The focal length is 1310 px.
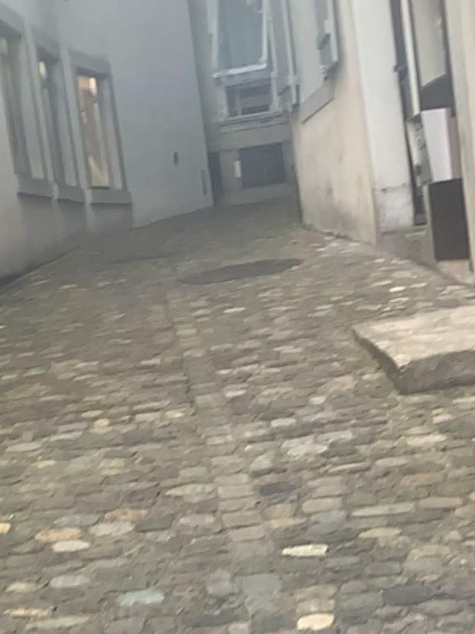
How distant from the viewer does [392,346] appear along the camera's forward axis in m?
4.54

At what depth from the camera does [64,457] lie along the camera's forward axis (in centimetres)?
397

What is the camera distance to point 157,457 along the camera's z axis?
3.87 metres

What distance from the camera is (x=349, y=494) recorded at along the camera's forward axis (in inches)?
134
